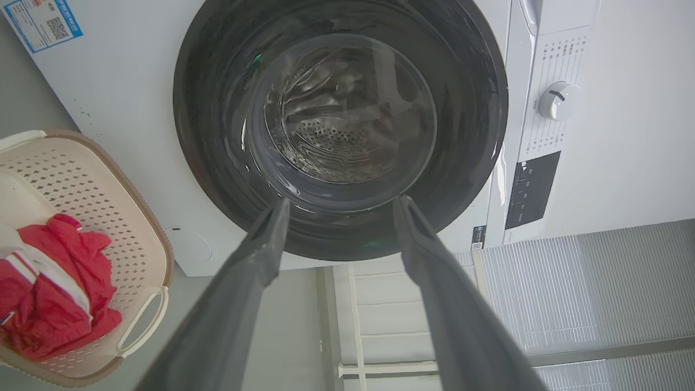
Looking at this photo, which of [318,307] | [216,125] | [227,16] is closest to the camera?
[227,16]

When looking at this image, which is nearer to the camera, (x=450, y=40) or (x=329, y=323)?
(x=450, y=40)

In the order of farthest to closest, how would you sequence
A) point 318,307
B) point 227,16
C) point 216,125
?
point 318,307
point 216,125
point 227,16

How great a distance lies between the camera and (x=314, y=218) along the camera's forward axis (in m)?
0.518

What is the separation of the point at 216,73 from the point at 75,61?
0.236 m

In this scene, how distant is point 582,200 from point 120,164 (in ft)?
2.956

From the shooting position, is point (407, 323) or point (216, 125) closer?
point (216, 125)

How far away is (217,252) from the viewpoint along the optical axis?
60.5 cm

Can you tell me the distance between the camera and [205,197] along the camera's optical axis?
0.520 metres

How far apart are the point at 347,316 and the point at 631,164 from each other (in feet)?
6.624

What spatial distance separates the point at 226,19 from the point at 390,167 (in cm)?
33.7

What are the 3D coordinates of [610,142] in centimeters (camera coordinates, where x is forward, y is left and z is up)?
(45.4, -47.3, 8.1)

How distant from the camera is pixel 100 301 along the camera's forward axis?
387 mm

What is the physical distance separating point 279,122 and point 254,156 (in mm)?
75

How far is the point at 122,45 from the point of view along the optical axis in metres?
0.374

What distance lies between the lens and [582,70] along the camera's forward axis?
0.382m

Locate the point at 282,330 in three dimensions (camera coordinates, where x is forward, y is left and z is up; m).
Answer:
(1.222, 0.287, -0.657)

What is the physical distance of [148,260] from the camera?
1.538ft

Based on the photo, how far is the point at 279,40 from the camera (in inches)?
14.32

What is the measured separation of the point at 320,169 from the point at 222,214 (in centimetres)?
21.7

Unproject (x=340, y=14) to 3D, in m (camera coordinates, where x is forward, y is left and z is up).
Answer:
(0.339, 0.006, 0.222)

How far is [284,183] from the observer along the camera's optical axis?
0.514 m

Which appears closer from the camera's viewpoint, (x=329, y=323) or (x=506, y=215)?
(x=506, y=215)
